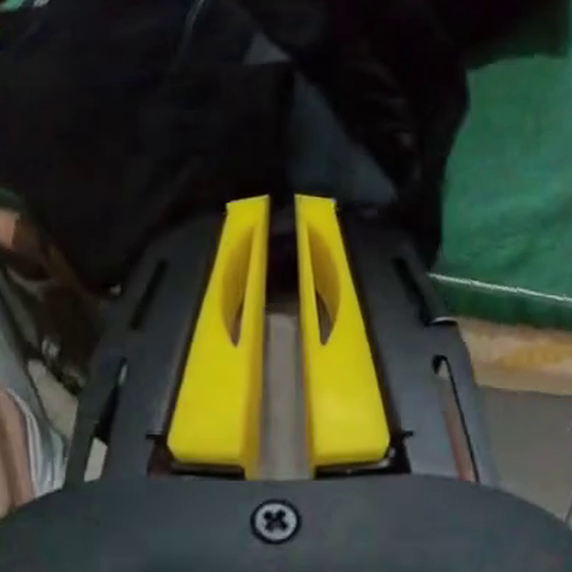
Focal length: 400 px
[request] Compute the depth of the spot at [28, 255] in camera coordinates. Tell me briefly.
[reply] From the lens, the spot at [28, 255] is about 0.45 m away.
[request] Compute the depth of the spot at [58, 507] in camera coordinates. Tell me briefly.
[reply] From the lens, the spot at [58, 507] is about 0.05 m away.
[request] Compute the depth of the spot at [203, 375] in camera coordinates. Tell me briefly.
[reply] From the lens, the spot at [203, 375] is about 0.08 m away.
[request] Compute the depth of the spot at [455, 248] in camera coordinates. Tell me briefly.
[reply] From the lens, the spot at [455, 248] is about 0.26 m away.
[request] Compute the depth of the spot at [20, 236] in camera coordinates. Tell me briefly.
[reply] From the lens, the spot at [20, 236] is about 0.44 m away.
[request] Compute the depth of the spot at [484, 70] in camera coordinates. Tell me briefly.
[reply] From the lens, the spot at [484, 70] is about 0.28 m away.
